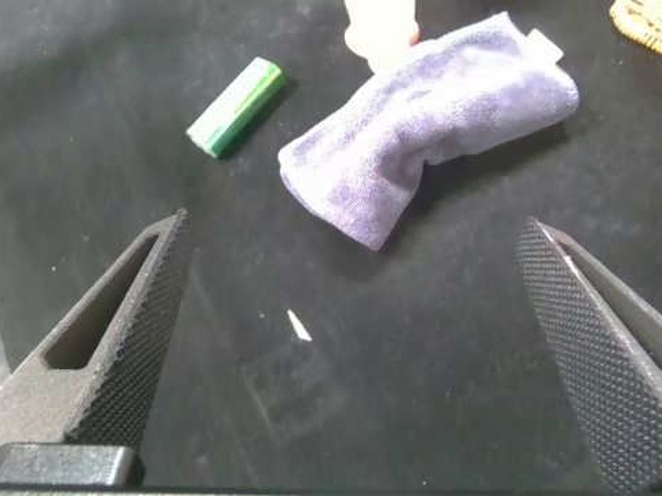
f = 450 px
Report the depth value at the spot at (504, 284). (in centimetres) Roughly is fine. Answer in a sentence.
I'd estimate 24 cm.

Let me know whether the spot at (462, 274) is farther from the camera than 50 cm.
No.

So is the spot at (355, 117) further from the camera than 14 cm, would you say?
Yes.

